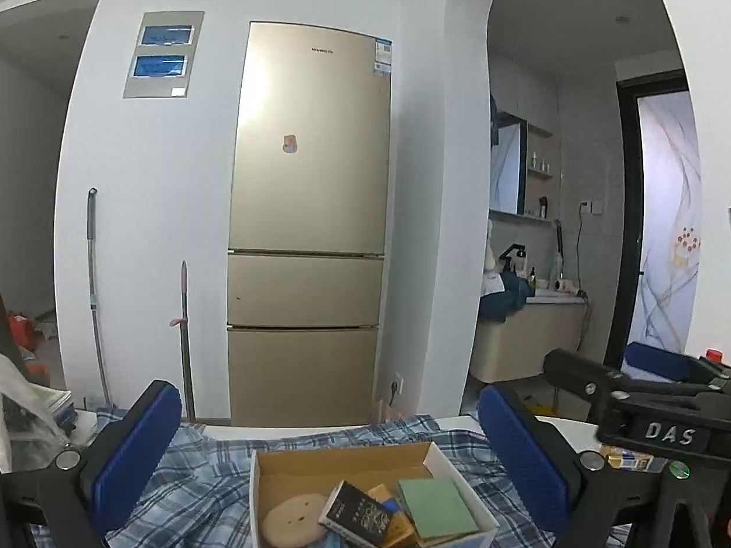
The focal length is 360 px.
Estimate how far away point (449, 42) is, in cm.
123.4
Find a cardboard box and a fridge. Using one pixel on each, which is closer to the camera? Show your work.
Cardboard box: at (280, 476), depth ≈ 40.0 cm
Fridge: at (312, 126), depth ≈ 109.6 cm
Comparison: 40.0 < 109.6
Closer to the camera: cardboard box
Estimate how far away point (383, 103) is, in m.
1.138
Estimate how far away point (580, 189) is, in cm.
180.6
